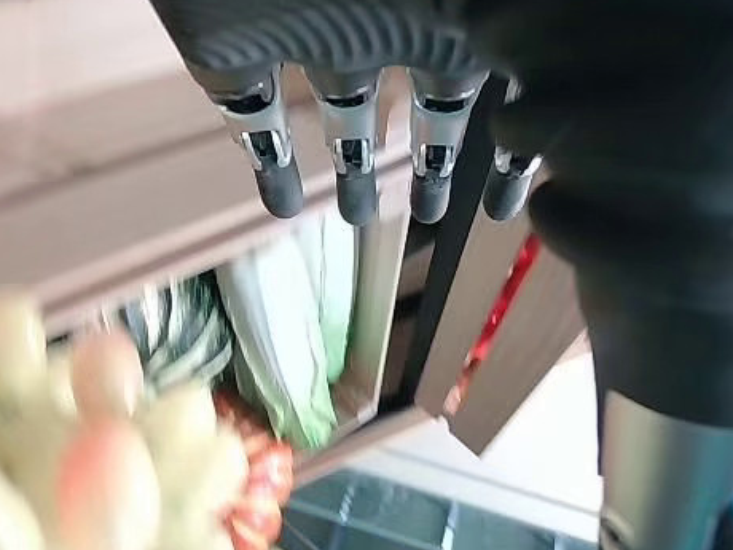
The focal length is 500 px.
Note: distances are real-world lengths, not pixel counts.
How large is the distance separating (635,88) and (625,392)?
0.130 ft

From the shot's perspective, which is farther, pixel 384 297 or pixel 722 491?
pixel 384 297

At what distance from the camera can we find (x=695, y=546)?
0.069 m

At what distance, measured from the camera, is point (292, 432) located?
0.514 metres

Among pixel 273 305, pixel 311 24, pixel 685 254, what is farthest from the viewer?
pixel 273 305

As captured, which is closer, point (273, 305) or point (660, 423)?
point (660, 423)

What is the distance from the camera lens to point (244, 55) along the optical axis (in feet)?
0.279

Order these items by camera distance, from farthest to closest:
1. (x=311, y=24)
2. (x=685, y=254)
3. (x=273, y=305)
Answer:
(x=273, y=305) > (x=311, y=24) > (x=685, y=254)

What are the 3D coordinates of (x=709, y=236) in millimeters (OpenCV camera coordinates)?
(35, -4, 50)

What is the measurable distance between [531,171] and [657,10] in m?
0.104

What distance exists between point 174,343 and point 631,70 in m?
0.364

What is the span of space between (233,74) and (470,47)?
0.177 ft

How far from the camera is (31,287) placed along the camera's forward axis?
0.244 metres

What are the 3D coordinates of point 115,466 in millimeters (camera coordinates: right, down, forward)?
(-53, 41, 105)

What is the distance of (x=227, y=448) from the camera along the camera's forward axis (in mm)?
141

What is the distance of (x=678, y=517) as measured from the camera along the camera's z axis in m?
0.068

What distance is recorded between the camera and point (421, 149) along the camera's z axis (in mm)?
156

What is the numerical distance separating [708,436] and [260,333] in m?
0.372

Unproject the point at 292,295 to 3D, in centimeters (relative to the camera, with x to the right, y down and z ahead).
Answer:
(-6.0, 1.8, 40.7)

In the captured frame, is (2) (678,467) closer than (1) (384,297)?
Yes

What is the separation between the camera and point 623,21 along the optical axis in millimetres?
45

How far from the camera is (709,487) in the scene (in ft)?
0.209
